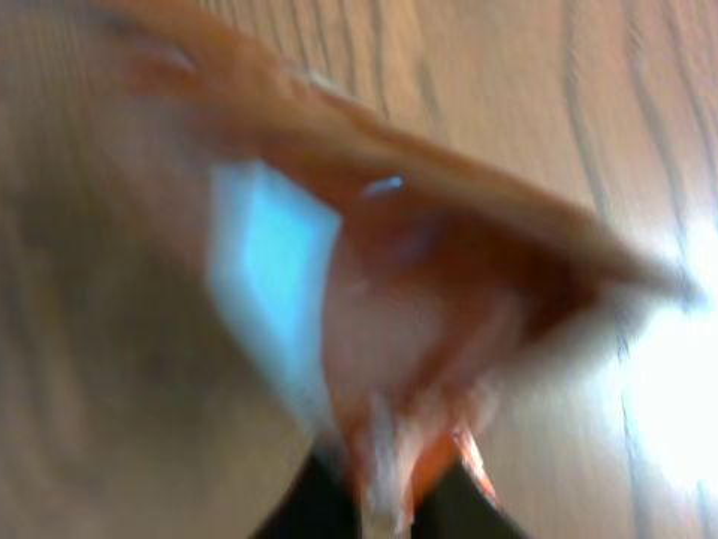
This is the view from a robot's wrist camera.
The distance from the camera to the spot at pixel (706, 119) is 17.8 cm.
The camera sees the spot at pixel (211, 309) at a depth of 20.5 cm.
The camera sees the spot at pixel (41, 442) at a depth of 21.7 cm.
The nearer to the camera, of the spot at pixel (605, 515) and the spot at pixel (84, 294), is the spot at pixel (605, 515).
